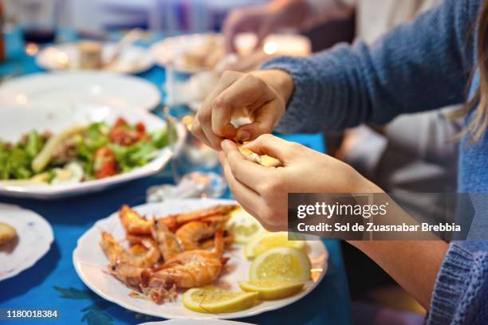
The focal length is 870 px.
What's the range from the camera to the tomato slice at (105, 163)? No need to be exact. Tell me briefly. Roughly 930 mm from the viewpoint.
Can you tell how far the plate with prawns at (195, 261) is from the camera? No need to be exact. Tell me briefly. Around 739 mm.
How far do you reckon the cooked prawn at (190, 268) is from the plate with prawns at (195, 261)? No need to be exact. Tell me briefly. 12 mm
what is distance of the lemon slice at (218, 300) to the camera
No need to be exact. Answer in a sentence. It's roughly 702 mm from the lens.
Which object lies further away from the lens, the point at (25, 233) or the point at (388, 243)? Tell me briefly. The point at (25, 233), I'd say.
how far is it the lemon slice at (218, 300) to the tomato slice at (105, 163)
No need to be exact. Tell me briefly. ~283 mm
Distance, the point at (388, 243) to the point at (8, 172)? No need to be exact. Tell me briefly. About 431 mm, straight-line.
